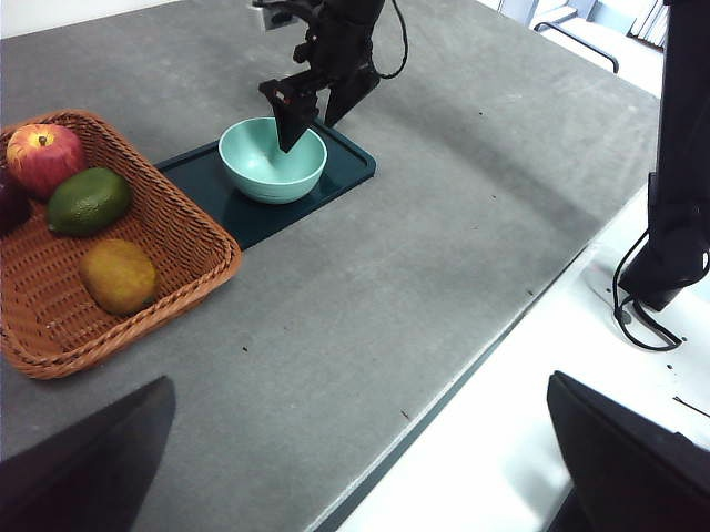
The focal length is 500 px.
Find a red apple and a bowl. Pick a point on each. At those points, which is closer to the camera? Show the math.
Red apple: pixel (44, 155), depth: about 48.0 cm
Bowl: pixel (272, 166), depth: about 62.6 cm
Depths: 48.0 < 62.6
Closer to the camera: red apple
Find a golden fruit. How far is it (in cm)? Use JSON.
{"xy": [118, 276], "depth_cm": 42.9}
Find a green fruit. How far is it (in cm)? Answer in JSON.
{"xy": [88, 200], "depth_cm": 47.7}
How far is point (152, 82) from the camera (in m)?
0.71
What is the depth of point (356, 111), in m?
0.75
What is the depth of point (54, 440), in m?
0.09
